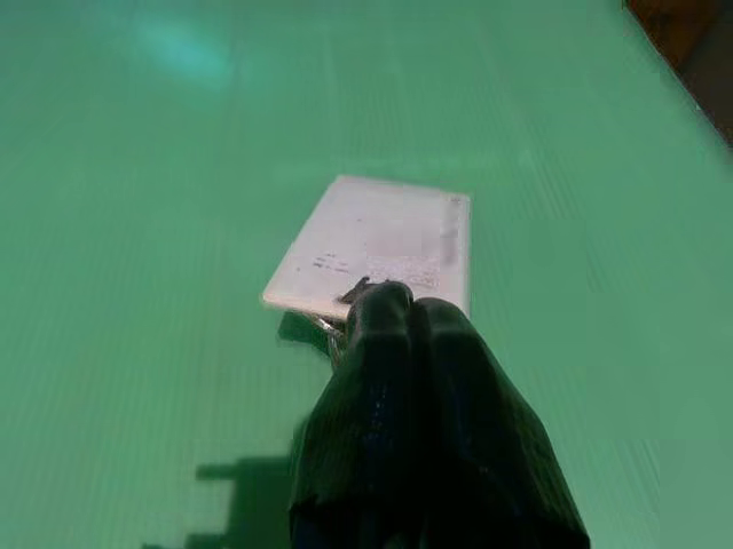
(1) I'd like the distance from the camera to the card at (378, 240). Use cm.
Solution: about 14.3 centimeters
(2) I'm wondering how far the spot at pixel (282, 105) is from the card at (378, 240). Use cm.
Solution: about 10.5 centimeters
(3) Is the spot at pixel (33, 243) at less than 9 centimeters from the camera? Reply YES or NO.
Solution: NO
